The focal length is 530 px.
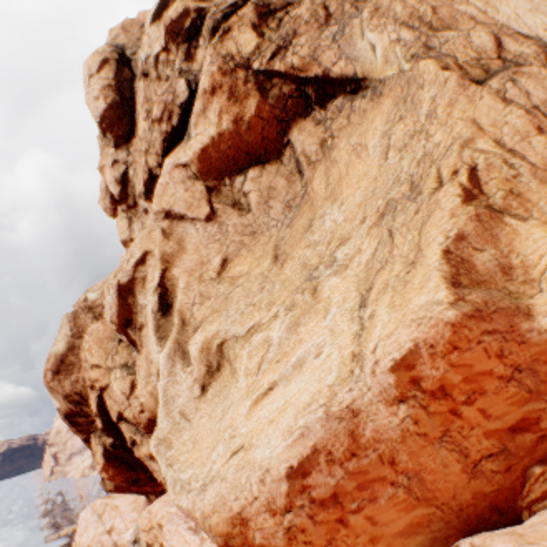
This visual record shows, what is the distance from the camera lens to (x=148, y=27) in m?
22.5

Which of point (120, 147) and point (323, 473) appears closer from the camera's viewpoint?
point (323, 473)

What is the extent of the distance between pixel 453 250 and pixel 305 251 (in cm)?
458

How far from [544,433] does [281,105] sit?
1337cm

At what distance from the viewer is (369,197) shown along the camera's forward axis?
49.7 ft

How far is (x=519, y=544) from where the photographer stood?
31.6ft

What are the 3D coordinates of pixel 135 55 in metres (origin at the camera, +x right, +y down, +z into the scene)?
(-5.82, -8.91, 23.68)

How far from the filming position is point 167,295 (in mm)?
16754

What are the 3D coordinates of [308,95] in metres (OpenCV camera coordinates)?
(1.18, -6.04, 19.62)

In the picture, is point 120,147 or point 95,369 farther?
point 120,147

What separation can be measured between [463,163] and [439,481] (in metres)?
7.66

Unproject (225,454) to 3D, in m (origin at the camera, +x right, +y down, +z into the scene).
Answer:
(-1.09, 4.09, 11.46)

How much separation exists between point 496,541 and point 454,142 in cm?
969

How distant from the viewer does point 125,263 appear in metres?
17.8

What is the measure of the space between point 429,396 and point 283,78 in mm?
12961

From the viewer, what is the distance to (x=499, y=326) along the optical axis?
10786 mm

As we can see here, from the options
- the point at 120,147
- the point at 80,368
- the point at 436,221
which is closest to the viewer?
the point at 436,221

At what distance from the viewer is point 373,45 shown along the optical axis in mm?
19590

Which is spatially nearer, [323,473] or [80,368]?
[323,473]

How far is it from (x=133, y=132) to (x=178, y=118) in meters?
3.10

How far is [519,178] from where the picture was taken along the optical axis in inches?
535

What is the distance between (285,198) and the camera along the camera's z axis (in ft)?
59.3

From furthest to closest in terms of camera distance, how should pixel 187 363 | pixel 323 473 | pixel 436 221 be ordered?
pixel 187 363 > pixel 436 221 > pixel 323 473
